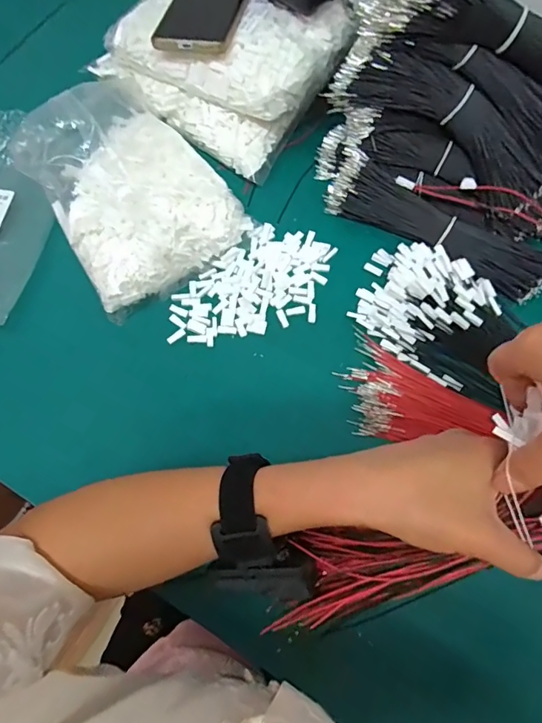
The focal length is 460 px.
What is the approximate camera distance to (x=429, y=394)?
433 millimetres

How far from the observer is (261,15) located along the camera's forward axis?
47.1cm

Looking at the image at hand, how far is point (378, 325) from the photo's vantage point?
461 mm

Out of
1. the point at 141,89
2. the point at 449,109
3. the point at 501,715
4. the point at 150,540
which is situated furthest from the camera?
the point at 141,89

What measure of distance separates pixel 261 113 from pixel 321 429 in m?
0.326

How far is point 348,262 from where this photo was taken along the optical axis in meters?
0.489

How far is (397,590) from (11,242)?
1.562 ft

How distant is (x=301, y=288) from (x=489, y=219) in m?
0.198

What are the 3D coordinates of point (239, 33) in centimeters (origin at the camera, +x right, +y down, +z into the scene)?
(-3.3, -33.3, 46.1)

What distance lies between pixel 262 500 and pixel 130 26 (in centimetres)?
52.8

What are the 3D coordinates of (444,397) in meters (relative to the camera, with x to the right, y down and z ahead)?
(0.159, 0.033, 0.431)

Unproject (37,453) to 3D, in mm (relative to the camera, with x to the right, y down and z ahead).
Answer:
(-277, 109, 528)

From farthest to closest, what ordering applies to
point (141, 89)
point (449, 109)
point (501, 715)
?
point (141, 89) → point (449, 109) → point (501, 715)

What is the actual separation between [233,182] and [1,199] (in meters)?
0.255

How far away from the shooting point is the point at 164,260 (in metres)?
0.444

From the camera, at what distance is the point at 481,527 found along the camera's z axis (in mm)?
255

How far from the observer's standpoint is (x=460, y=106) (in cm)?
45.0

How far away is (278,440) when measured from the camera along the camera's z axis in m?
0.441

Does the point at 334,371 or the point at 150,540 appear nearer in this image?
the point at 150,540

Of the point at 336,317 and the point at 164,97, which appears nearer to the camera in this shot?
the point at 336,317

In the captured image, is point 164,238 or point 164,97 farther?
point 164,97

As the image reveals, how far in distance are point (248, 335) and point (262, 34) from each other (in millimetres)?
308

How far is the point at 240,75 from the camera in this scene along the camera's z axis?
0.457m
